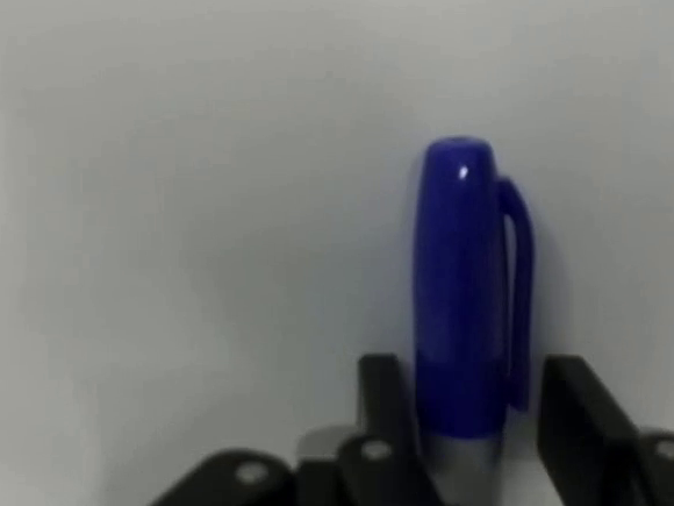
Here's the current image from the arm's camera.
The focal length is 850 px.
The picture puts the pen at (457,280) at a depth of 15 cm.
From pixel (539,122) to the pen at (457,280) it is 4 cm.
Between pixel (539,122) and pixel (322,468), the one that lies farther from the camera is pixel (539,122).
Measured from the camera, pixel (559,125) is 16 cm away.
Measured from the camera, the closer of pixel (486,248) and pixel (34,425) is pixel (486,248).
